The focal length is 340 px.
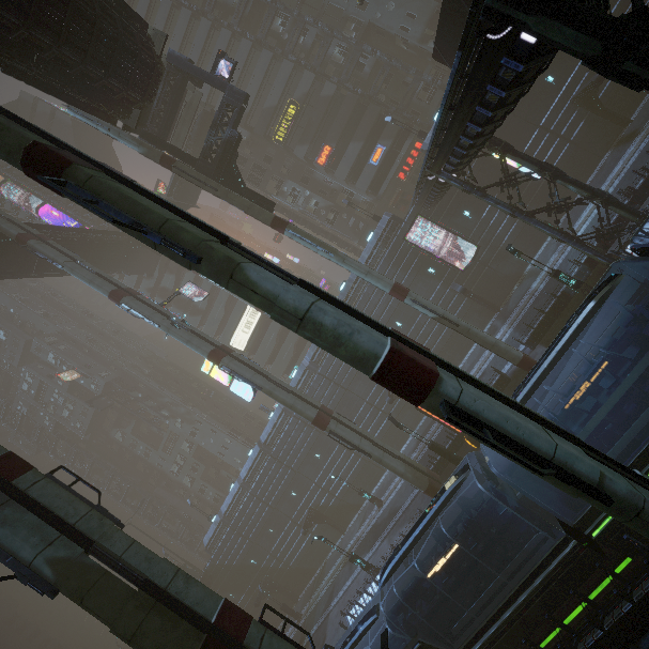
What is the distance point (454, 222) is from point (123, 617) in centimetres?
3371

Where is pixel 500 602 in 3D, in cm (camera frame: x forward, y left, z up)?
(1180, -598, -940)

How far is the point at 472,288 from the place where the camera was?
32884mm

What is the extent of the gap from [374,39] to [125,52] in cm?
3994

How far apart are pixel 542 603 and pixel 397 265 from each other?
26766 millimetres

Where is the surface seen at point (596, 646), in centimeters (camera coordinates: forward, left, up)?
(990, -770, -911)

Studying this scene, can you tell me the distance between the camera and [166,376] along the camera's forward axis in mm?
65322

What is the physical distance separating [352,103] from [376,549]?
46.8 metres

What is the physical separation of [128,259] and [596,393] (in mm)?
49785

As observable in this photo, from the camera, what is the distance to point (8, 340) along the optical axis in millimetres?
61610

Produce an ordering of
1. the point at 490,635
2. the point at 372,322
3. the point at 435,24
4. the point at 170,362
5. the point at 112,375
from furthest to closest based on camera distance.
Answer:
the point at 170,362, the point at 112,375, the point at 435,24, the point at 490,635, the point at 372,322

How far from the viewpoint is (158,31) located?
19427 millimetres

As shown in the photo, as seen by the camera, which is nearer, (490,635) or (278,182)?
(490,635)

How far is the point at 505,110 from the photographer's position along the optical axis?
35.5ft

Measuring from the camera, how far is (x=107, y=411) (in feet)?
204

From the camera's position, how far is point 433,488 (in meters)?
23.7

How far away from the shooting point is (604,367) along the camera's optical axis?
994cm

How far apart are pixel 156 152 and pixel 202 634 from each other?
25.8 meters

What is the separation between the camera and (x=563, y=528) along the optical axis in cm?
1113

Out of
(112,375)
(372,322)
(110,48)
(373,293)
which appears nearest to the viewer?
(372,322)

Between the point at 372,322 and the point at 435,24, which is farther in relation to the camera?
the point at 435,24

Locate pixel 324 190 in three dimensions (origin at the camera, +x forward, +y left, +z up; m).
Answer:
(45.90, -0.02, 18.13)

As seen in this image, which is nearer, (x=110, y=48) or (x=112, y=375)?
(x=110, y=48)
